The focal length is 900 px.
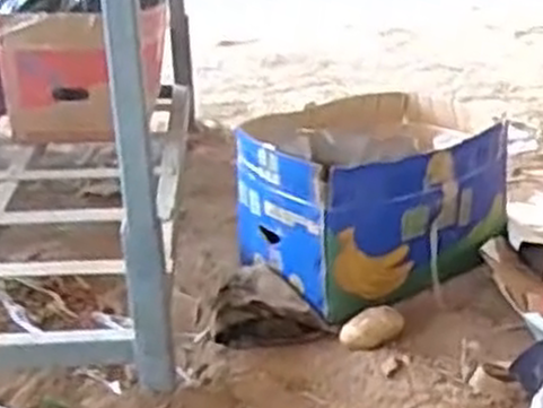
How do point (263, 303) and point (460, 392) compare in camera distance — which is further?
point (263, 303)

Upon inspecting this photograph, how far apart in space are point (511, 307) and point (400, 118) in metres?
0.49

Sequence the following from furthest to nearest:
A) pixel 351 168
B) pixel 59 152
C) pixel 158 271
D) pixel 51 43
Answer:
1. pixel 59 152
2. pixel 51 43
3. pixel 351 168
4. pixel 158 271

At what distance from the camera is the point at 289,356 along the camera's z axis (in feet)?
4.75

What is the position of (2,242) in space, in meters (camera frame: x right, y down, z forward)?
(-0.540, 0.079, 1.855)

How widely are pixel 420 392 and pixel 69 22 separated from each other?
1089mm

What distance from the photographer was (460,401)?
51.91 inches

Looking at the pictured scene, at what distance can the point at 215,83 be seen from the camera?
9.505 ft

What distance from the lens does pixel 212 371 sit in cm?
140.2

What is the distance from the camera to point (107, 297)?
1.64 metres

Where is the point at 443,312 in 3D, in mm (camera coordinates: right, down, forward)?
(295, 186, 1533)

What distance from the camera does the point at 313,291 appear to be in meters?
1.51

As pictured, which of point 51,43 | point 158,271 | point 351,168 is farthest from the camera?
point 51,43

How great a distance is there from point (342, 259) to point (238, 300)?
189 mm

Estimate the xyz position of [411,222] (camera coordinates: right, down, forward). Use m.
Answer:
(0.234, 0.030, 1.498)

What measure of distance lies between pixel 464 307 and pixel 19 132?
1.00m

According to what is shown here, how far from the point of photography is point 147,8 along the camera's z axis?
200.1cm

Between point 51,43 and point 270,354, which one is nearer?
point 270,354

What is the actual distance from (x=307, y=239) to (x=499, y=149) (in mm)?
400

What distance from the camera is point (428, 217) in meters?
1.51

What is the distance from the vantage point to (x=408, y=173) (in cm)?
146.6

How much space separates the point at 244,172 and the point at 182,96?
79.2cm
